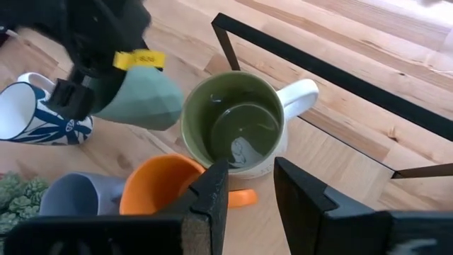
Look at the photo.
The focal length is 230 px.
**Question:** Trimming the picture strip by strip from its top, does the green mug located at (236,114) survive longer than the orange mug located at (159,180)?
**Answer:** no

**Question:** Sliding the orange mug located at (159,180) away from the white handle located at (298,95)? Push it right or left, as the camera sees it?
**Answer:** left

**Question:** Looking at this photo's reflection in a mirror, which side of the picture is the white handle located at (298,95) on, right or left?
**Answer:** left

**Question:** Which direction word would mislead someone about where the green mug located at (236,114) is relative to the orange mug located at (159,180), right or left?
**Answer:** left

